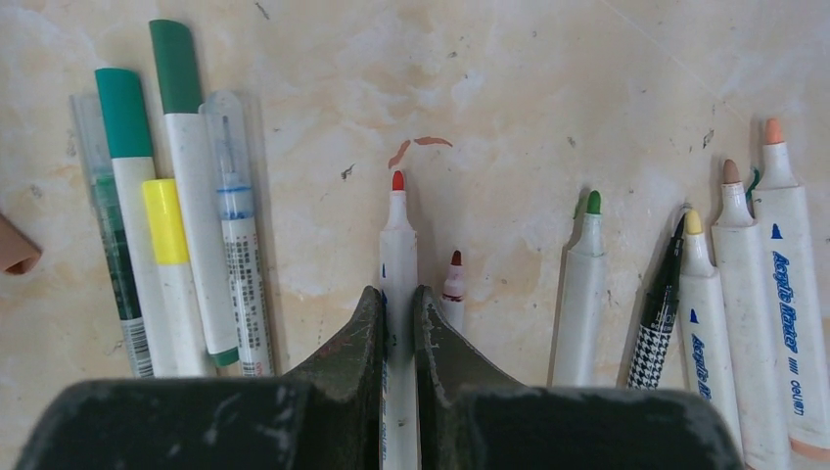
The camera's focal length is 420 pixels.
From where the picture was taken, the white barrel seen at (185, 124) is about 5.7 inches away.
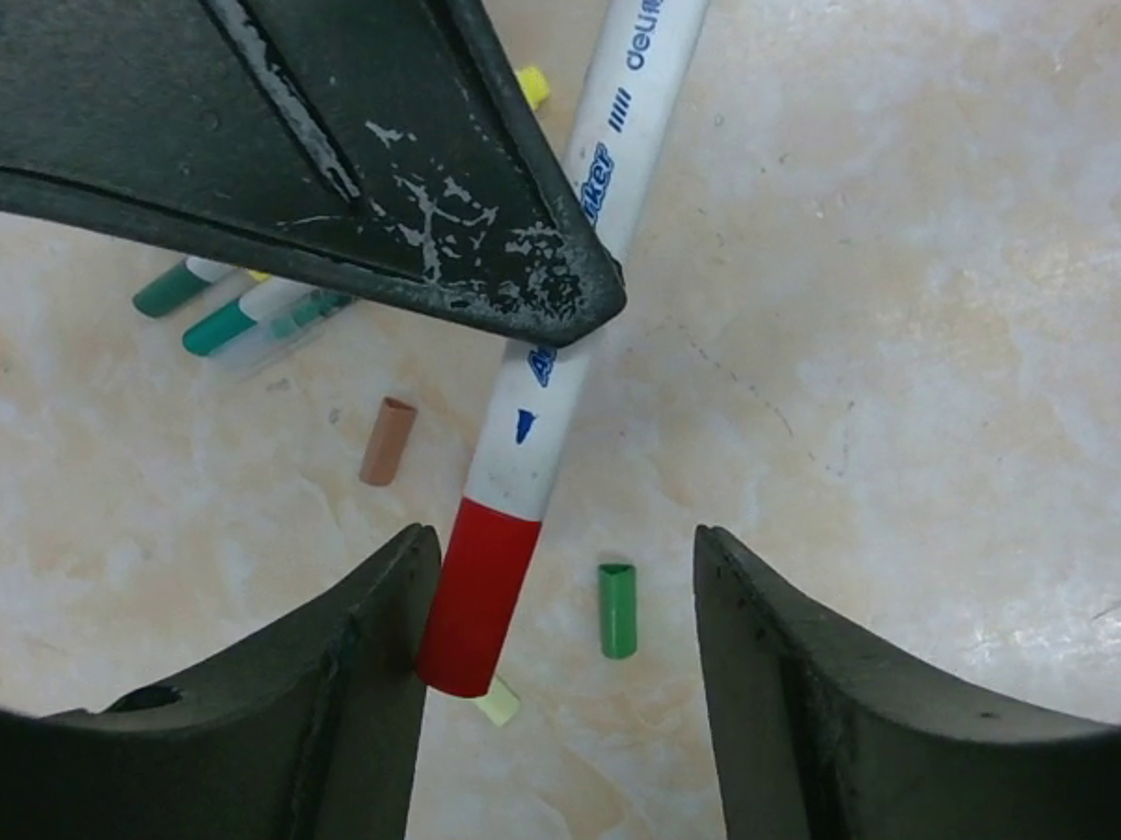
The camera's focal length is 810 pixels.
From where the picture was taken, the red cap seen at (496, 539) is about 4.6 inches away.
